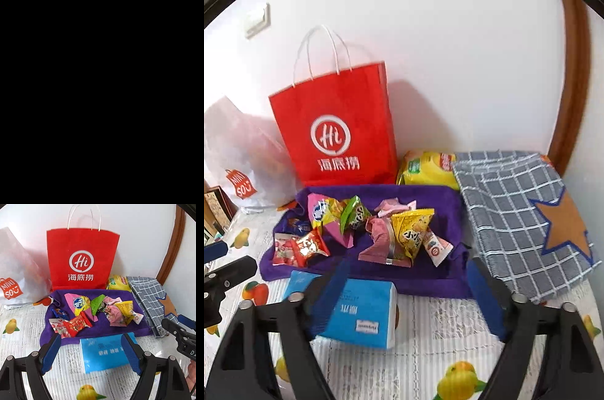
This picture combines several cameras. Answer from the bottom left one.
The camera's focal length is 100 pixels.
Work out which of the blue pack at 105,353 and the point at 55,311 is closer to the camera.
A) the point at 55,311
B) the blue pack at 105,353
B)
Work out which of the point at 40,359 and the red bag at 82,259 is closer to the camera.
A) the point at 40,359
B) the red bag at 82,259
A)
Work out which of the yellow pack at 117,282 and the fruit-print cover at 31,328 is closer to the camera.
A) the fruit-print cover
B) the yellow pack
A)
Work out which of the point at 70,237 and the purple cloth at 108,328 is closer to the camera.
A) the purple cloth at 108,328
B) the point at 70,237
B)
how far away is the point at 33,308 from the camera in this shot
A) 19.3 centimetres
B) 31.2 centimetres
B)
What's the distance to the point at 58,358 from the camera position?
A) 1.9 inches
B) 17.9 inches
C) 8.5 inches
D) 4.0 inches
C)
